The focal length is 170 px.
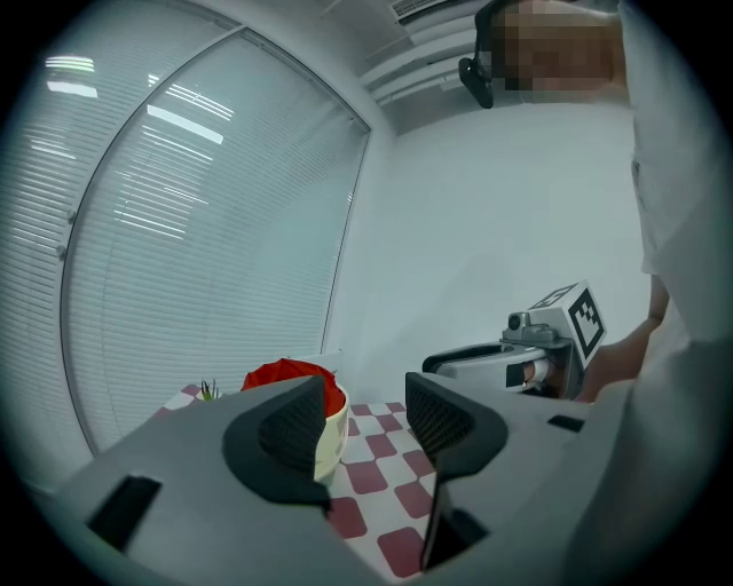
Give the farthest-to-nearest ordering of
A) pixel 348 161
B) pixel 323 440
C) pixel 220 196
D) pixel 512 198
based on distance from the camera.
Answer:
pixel 348 161 → pixel 512 198 → pixel 220 196 → pixel 323 440

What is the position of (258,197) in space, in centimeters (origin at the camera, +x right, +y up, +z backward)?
(-43.6, 38.5, -57.6)

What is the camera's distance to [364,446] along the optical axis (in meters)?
0.353

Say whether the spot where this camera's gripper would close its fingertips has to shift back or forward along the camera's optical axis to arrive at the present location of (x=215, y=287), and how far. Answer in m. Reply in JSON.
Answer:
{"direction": "forward", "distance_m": 0.391}

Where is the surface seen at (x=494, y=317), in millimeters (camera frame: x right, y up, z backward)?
(563, -110, -662)

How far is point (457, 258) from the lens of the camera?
31.50 inches

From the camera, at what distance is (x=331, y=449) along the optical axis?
0.216m

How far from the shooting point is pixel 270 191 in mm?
609

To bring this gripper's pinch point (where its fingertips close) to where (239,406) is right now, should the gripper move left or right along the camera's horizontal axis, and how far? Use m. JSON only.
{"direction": "left", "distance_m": 0.058}

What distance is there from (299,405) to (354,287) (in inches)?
36.62

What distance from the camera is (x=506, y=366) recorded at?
112mm

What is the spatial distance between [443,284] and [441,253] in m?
0.167

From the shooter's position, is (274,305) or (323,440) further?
(274,305)

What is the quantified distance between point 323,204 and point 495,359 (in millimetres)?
920

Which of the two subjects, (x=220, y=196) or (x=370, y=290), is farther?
(x=370, y=290)

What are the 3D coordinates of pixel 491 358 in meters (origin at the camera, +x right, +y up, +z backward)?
(0.105, -0.056, -0.122)

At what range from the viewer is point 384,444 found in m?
0.370

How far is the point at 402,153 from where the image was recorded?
43.95 inches

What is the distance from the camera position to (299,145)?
66.0 cm

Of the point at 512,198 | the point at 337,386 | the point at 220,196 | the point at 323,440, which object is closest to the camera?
the point at 323,440

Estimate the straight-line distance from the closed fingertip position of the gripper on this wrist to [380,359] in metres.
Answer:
0.923

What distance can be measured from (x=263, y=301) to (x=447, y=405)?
0.740 metres

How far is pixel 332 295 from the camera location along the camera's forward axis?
0.894 metres

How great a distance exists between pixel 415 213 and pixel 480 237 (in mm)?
415

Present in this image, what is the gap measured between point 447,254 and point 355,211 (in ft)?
1.859

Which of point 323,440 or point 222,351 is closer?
point 323,440

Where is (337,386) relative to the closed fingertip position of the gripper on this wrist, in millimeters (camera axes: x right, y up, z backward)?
(-68, -137, -213)
